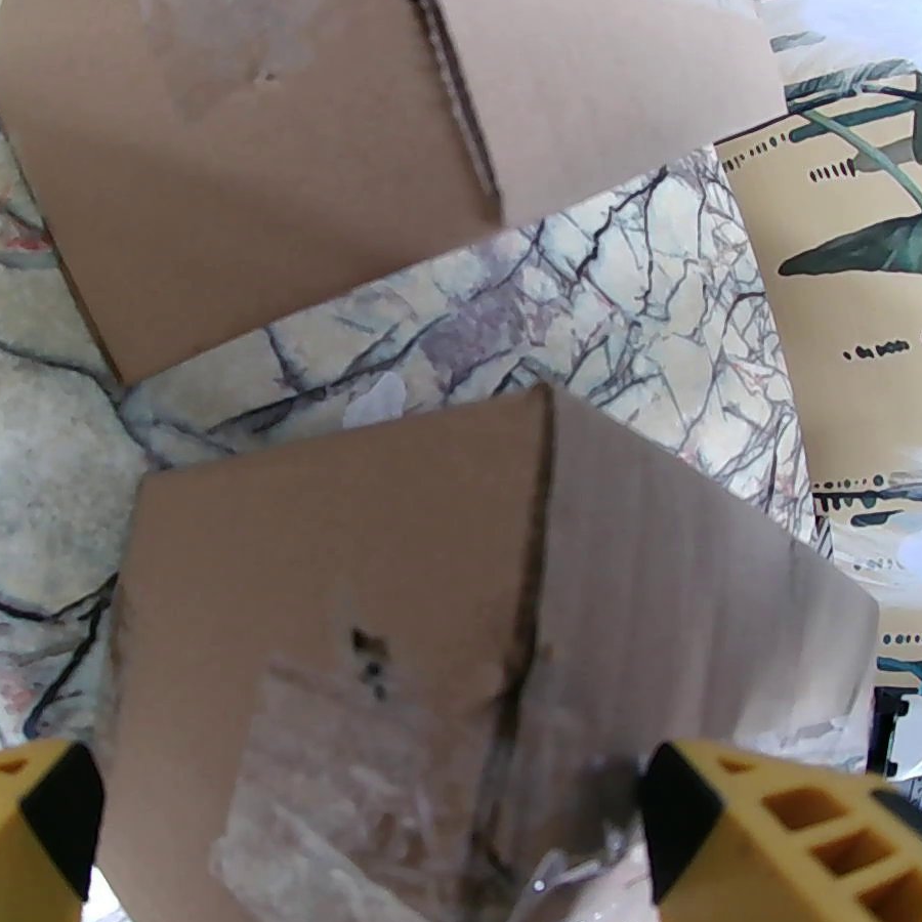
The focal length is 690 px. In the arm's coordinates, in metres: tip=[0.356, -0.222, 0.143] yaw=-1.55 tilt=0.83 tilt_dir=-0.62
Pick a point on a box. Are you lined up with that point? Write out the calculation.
Box: pixel (244, 132)
Going straight down, the gripper lands at: (113, 649)
Offset right in the image ≈ -0.012 m (as if seen from straight overhead; perspective puts the point's pixel right of the landing spot)
Offset up in the image ≈ 0.103 m
Image right, in the arm's axes = (cos(yaw), sin(yaw)) = (cos(-1.55), sin(-1.55)) = (0.021, -1.000)
Image up, in the arm's axes = (-sin(yaw), cos(yaw)) = (1.000, 0.021)
Move = offset right · image right + offset up · image up = -0.012 · (0.021, -1.000) + 0.103 · (1.000, 0.021) = (0.103, 0.014) m
New position = tip + move = (0.356, -0.222) + (0.103, 0.014) = (0.459, -0.208) m
Distance to move = √(0.103² + 0.014²) = 0.104 m
Lined up (within 0.02 m)? 0.104 ≥ 0.02, so no
